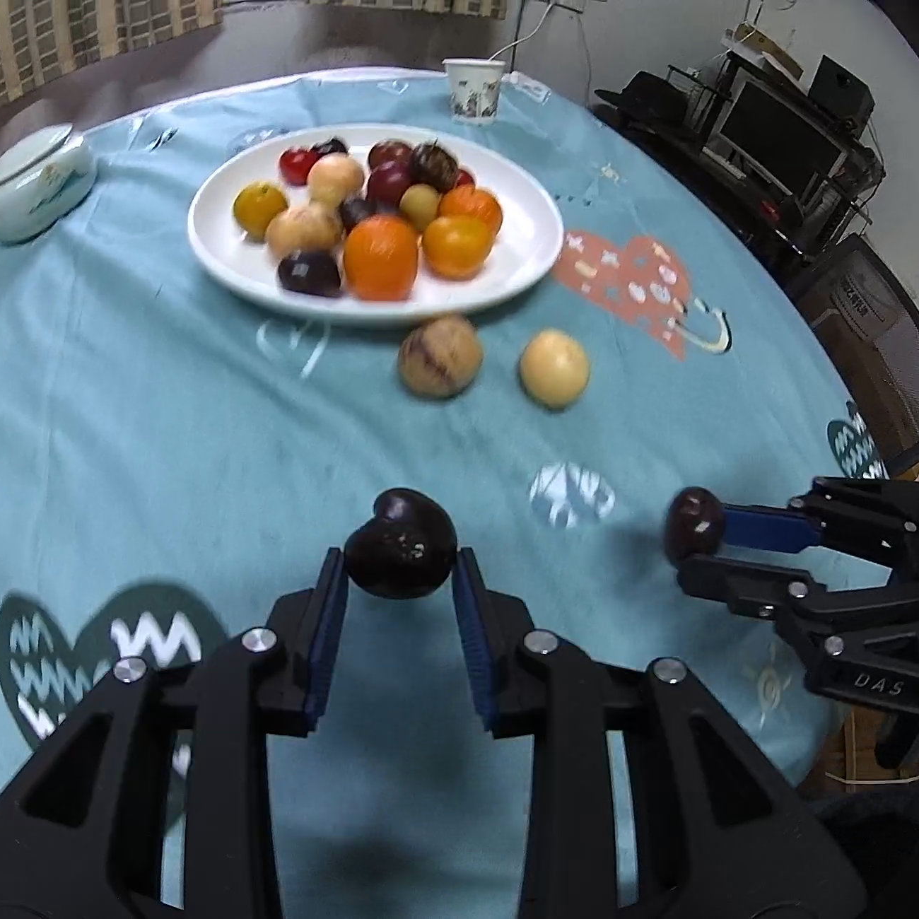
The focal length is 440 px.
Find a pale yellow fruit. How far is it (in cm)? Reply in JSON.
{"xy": [553, 362], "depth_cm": 20.1}
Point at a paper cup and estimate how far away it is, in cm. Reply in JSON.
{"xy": [475, 78], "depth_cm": 34.5}
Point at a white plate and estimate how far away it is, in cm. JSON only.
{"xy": [530, 240], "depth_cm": 26.6}
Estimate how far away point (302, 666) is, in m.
0.073
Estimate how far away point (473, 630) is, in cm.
8.8
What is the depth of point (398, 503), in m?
0.118
